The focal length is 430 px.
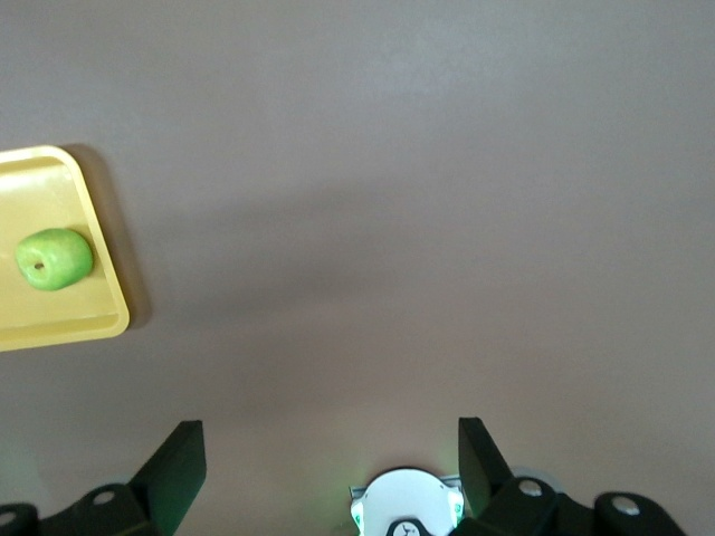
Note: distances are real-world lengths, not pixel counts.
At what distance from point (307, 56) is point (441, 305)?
364 mm

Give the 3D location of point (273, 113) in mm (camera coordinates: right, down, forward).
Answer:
(-107, -193, 530)

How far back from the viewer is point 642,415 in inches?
25.96

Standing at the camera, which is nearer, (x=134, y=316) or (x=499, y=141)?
(x=499, y=141)

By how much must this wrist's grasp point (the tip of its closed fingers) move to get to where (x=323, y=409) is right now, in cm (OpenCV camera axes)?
(-4.6, 15.7, 50.5)

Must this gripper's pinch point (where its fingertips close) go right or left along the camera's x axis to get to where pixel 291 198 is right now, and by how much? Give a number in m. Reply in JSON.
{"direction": "left", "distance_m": 0.079}

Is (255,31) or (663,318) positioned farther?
(663,318)

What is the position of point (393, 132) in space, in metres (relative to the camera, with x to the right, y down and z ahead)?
(0.042, -0.170, 0.534)

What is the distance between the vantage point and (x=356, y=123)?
53.1 cm

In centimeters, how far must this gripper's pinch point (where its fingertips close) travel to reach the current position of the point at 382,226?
42.8

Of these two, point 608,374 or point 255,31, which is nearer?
point 255,31

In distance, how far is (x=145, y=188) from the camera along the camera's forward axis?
564 millimetres

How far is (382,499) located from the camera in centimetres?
67.4

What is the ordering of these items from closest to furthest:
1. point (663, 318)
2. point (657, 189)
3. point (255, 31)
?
point (255, 31) < point (657, 189) < point (663, 318)

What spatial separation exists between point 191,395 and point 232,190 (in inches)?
13.02

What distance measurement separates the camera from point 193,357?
0.65 metres

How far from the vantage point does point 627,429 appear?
2.193ft

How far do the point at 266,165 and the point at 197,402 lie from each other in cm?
38.4

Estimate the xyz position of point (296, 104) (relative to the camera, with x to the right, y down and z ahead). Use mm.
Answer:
(-78, -202, 526)

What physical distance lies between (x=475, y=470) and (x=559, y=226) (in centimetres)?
51.1

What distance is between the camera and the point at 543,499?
0.10 metres

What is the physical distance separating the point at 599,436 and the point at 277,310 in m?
0.54

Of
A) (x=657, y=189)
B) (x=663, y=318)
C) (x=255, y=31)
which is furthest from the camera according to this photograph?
(x=663, y=318)

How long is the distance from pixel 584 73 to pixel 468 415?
0.50m

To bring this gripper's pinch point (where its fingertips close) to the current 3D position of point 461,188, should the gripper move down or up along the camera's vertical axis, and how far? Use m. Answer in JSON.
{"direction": "up", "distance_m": 0.164}

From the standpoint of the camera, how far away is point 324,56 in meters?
0.51

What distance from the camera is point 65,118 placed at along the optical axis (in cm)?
53.8
